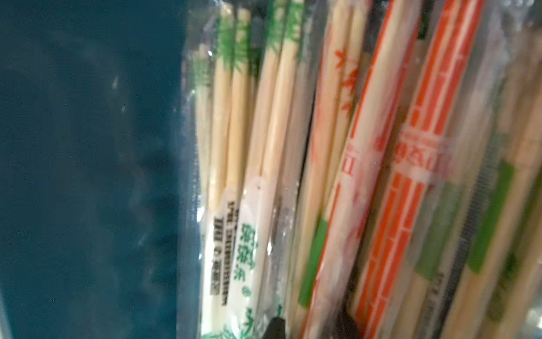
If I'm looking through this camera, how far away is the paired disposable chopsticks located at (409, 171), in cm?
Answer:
Roughly 7cm from the viewpoint.
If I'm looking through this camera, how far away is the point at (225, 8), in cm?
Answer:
Roughly 9cm from the viewpoint.
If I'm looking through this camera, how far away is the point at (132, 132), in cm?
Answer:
Roughly 12cm from the viewpoint.
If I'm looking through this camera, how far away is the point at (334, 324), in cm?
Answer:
Roughly 9cm from the viewpoint.
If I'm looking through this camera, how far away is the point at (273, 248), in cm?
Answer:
Roughly 10cm from the viewpoint.
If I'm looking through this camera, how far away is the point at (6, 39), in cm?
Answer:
Roughly 8cm from the viewpoint.
